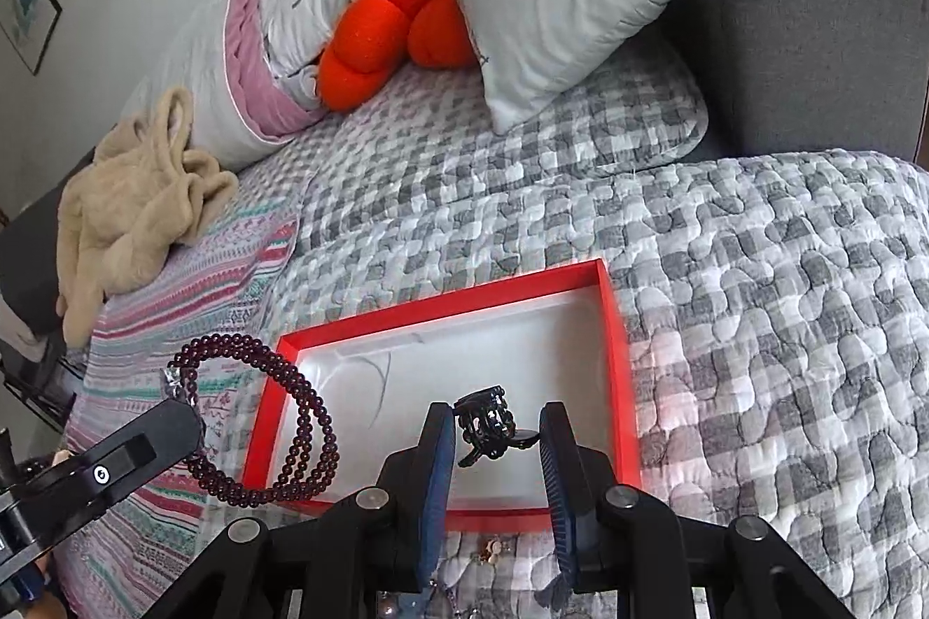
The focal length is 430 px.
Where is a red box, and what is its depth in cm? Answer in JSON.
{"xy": [610, 325], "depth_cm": 14.3}
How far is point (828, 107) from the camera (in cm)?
21.1
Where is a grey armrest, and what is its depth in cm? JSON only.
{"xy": [813, 45], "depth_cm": 18.1}
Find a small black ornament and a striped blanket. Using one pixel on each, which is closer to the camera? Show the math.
Small black ornament: at (486, 428), depth: about 12.1 cm
Striped blanket: at (180, 333), depth: about 54.2 cm
Depths: 12.1 < 54.2
Closer to the camera: small black ornament
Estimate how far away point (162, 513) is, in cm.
31.9
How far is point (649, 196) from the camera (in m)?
0.249
